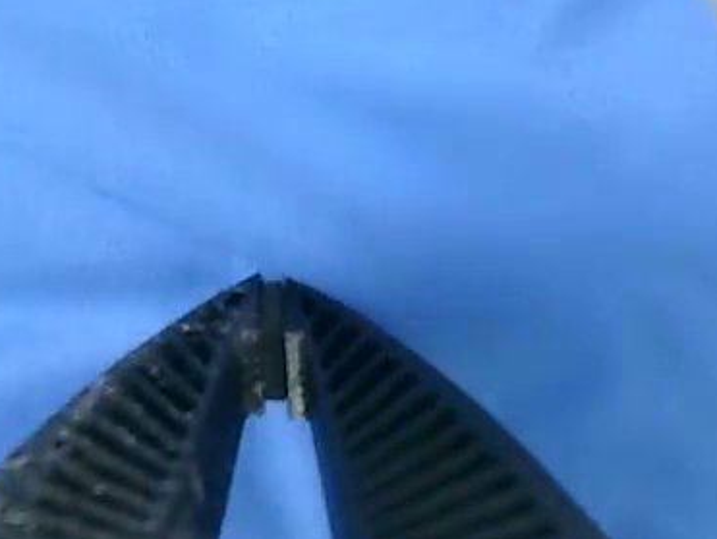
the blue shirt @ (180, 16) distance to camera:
11.4 cm.
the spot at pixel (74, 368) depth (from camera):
13.5 cm.
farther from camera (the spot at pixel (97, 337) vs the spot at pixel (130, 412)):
The spot at pixel (97, 337).
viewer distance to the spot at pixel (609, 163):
12.6 cm.
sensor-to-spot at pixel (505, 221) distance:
12.9 cm.
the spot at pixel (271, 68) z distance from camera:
11.7 cm.
